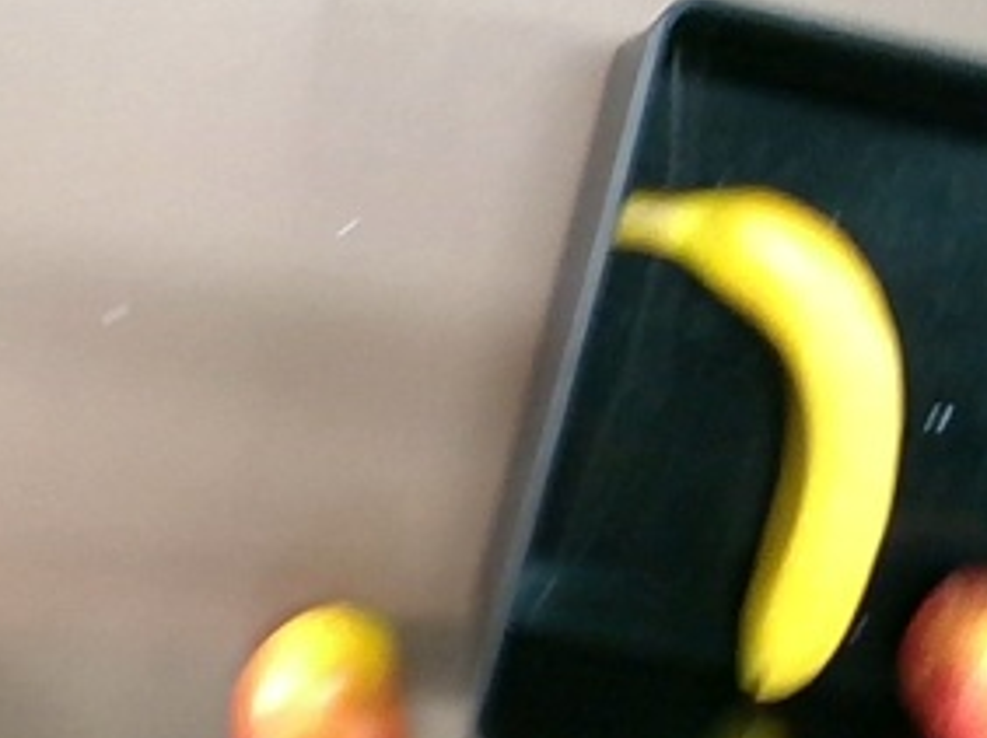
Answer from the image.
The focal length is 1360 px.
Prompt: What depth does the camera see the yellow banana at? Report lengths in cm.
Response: 44.1 cm from the camera.

